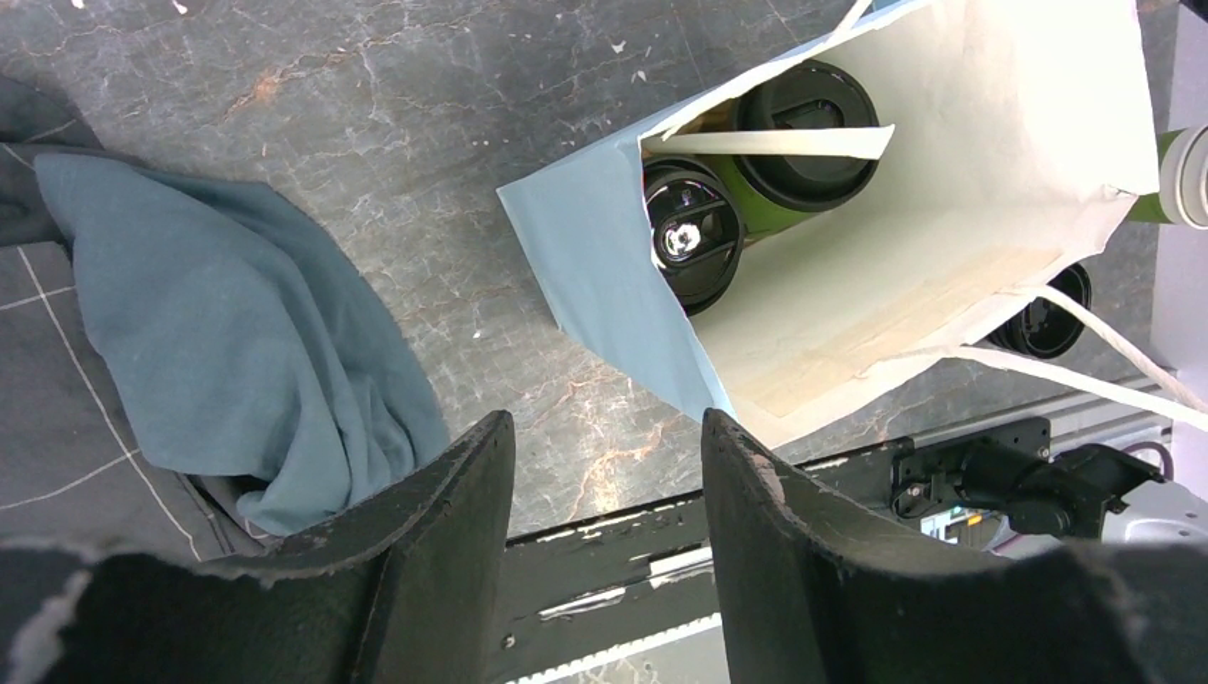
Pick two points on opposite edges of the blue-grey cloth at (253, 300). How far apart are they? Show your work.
True size: about 14.4 cm
Opposite edges: (111, 372), (344, 256)
Size in the image = sqrt((344 - 111)^2 + (372 - 256)^2) = 260 px
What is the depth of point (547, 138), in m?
0.43
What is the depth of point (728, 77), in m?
0.47
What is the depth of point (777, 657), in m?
0.08
